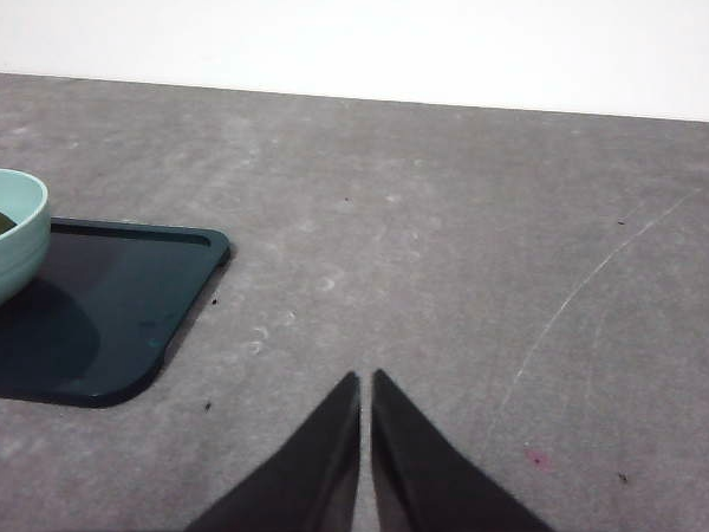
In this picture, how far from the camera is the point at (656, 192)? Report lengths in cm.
47.9
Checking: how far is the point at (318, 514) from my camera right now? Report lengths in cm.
7.3
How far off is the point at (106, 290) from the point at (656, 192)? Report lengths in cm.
45.8
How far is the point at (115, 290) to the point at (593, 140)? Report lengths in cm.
50.6
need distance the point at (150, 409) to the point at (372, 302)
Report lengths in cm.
14.2
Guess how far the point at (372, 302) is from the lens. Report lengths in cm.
34.0
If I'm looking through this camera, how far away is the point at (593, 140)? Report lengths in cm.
58.6
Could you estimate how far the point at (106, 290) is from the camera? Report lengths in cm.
34.0
